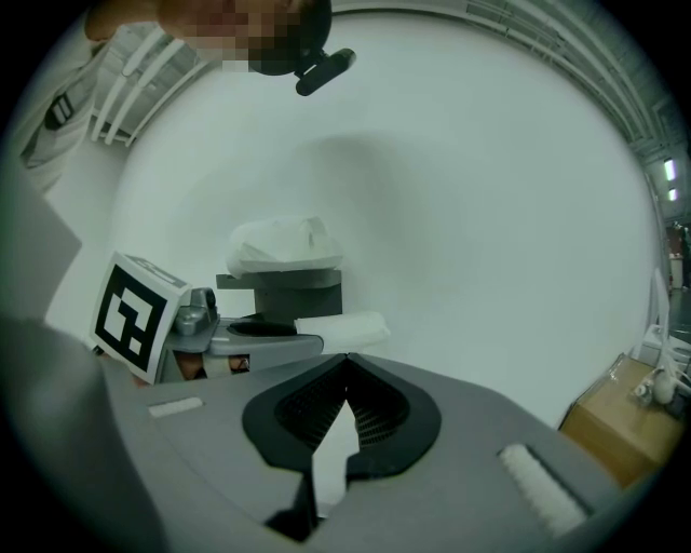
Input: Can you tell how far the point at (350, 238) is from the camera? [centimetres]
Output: It's about 25.9 cm away.
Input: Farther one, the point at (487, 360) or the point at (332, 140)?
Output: It would be the point at (332, 140).
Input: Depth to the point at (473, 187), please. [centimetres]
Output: It's about 22.7 cm away.
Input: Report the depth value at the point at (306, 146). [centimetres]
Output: Somewhere near 27.7 cm.
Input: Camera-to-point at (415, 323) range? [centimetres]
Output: Its depth is about 24.0 cm.
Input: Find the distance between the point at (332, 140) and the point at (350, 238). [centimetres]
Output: ~20.7 cm
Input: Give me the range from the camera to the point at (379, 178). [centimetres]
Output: Roughly 25.4 cm from the viewpoint.
